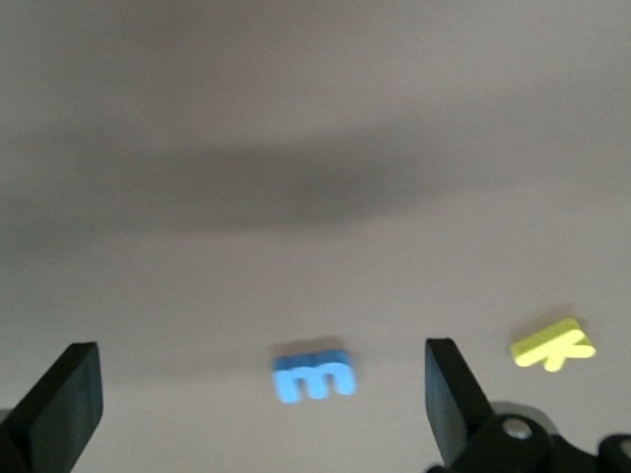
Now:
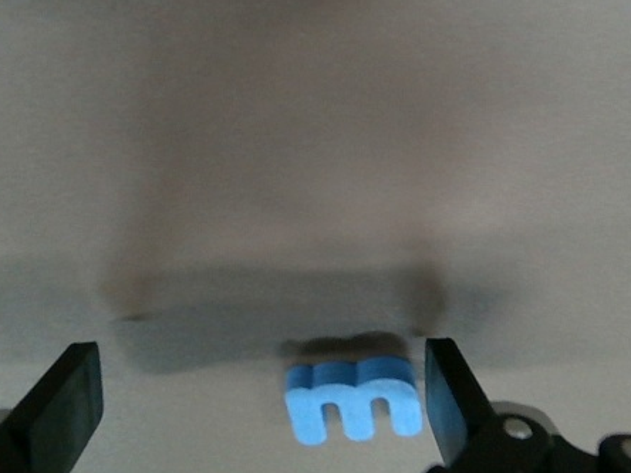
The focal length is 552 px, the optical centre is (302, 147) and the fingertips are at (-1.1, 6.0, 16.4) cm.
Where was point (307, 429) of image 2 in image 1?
[286, 394]
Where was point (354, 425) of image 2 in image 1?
[314, 390]
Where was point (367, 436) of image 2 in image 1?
[322, 396]
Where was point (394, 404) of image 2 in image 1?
[337, 376]
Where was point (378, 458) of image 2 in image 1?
[329, 409]
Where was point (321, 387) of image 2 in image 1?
[294, 369]
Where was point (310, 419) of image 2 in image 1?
[288, 388]
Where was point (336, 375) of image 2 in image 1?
[302, 362]
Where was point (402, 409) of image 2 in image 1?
[343, 379]
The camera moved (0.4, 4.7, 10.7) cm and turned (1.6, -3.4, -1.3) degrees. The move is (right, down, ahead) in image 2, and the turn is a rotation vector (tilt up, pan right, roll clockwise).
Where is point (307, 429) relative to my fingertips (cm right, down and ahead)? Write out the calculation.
Match in image 1: (286, 394)
Lens distortion: small, but there's too little parallax to triangulate reliably
Estimated depth ~ 15.1 cm
Right of the camera = (x - centre x) * depth / focal length = (307 - 302) * 15.1 / 552 = 0.1 cm
Down from the camera = (y - centre y) * depth / focal length = (429 - 147) * 15.1 / 552 = 7.7 cm
Offset = (right, down, depth) - fingertips = (0.1, 7.7, 15.1) - (-1.1, 6.0, 16.4) = (1.2, 1.7, -1.3) cm
Between the fingers? maybe
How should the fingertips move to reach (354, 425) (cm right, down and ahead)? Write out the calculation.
Match in image 1: (314, 390)
Lens distortion: small, but there's too little parallax to triangulate reliably
Estimated depth ~ 15.0 cm
Right of the camera = (x - centre x) * depth / focal length = (354 - 302) * 15.0 / 552 = 1.4 cm
Down from the camera = (y - centre y) * depth / focal length = (425 - 147) * 15.0 / 552 = 7.6 cm
Offset = (right, down, depth) - fingertips = (1.4, 7.6, 15.0) - (-1.1, 6.0, 16.4) = (2.5, 1.6, -1.4) cm
Between the fingers? maybe
